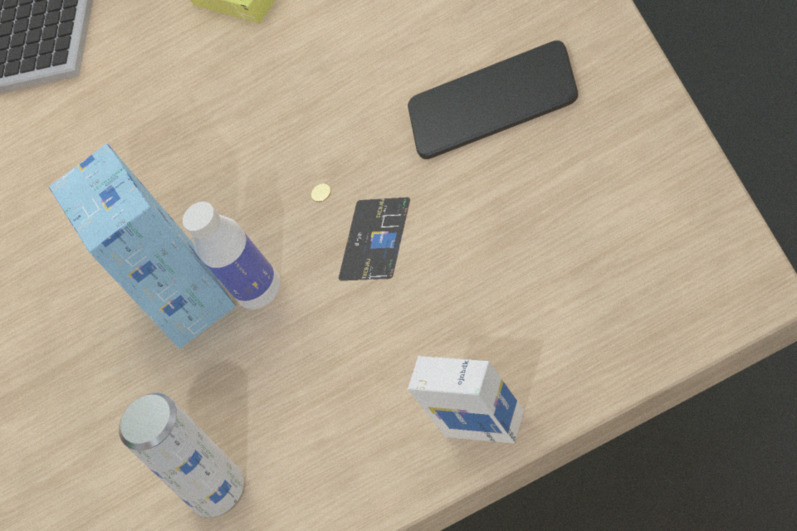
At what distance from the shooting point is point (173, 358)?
6.437 feet

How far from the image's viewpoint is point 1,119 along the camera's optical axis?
2.225m

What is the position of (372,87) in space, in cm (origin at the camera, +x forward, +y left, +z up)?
(204.5, 2.5, 16.8)

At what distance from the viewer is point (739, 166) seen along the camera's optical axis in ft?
9.499

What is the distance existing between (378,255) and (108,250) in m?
0.246

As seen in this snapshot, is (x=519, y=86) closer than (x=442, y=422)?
No

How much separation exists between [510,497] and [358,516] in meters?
0.987

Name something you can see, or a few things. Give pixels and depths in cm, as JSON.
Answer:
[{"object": "bottle", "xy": [232, 256], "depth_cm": 189.3}, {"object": "can", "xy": [181, 455], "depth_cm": 176.8}]

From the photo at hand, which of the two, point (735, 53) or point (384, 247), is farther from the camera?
point (735, 53)

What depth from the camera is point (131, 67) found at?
7.185 feet

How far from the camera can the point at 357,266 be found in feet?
6.345

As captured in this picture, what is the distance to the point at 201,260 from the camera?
196.6 centimetres

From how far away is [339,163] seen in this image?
201.0 centimetres

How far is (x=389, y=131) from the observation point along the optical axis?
2.007 metres

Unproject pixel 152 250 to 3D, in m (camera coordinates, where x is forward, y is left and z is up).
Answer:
(1.870, 0.213, 0.013)

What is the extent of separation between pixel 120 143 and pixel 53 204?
89mm

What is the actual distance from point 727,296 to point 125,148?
0.665 meters
